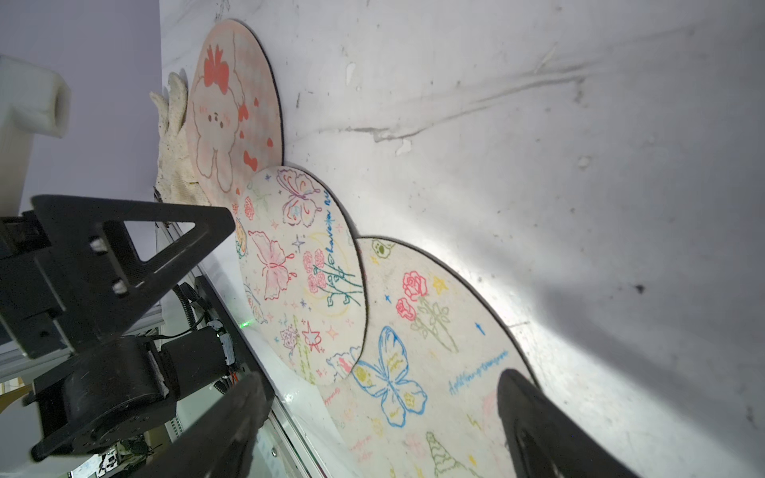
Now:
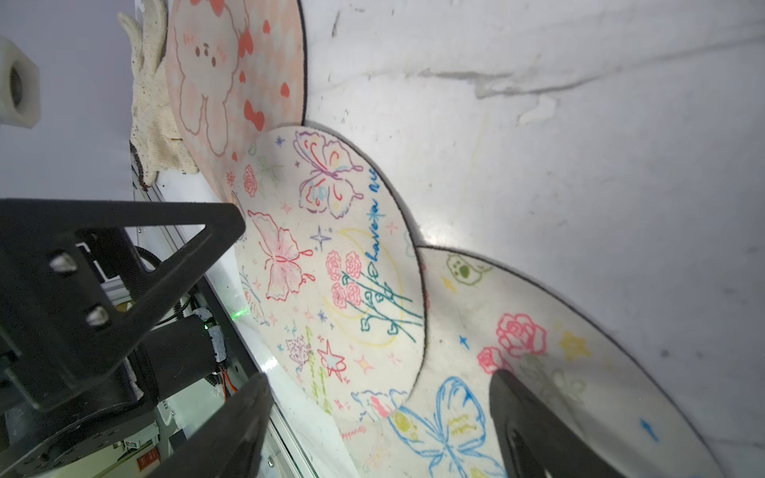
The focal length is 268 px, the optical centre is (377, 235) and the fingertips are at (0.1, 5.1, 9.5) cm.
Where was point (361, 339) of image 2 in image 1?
[328, 313]
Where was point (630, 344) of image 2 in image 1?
[464, 277]
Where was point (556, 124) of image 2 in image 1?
[413, 154]
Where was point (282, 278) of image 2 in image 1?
[275, 280]
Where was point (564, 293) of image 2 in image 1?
[431, 252]
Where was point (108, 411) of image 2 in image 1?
[141, 399]
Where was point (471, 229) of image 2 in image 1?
[382, 221]
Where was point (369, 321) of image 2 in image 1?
[332, 298]
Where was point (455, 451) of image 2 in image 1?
[393, 384]
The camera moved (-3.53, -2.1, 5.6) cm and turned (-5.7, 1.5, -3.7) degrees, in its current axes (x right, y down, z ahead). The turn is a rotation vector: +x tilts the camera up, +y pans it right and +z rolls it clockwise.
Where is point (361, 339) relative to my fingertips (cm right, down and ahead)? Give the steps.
In image 1: (328, 313)
Lens distortion: small
Corrected for the turn = (328, 313) rotated by (5.7, -1.5, 3.7) degrees = (318, 282)
Shift in y = 282 - 339 = -57 px
Pixels from centre = 282 - 235 = 47 px
Depth = (focal length · move down - pixels from centre · move ahead) / shift = (268 · (-2.1) - 47 · 5.6) / (-57) = (-562.8 - 263.2) / (-57) = -826 / (-57) = 14.5 cm
Right of the camera ≈ -0.9 cm
Down from the camera ≈ 5.3 cm
From the fingertips = (right, down, depth) - fingertips = (-0.9, 5.3, 14.5) - (0.1, 5.1, 9.5) = (-1.0, 0.2, 5.0) cm
Between the fingers? no
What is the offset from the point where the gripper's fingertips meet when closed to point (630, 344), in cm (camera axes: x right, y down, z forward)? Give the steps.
In image 1: (464, 277)
Lens distortion: small
Corrected for the turn = (464, 277) rotated by (5.7, -1.5, 3.7) degrees = (453, 255)
Shift in x = 453 - 630 = -177 px
Pixels from centre = 453 - 377 = 76 px
Depth = (focal length · move right - pixels from centre · move ahead) / shift = (268 · (-3.53) - 76 · 5.6) / (-177) = (-946.04 - 425.6) / (-177) = -1371.64 / (-177) = 7.7 cm
Right of the camera = (x - centre x) · depth / focal length = (630 - 377) · 7.7 / 268 = 7.3 cm
Down from the camera = (y - centre y) · depth / focal length = (344 - 235) · 7.7 / 268 = 3.1 cm
From the fingertips = (right, down, depth) - fingertips = (7.3, 3.1, 7.7) - (0.1, 5.1, 9.5) = (7.2, -2.0, -1.8) cm
Between the fingers? no
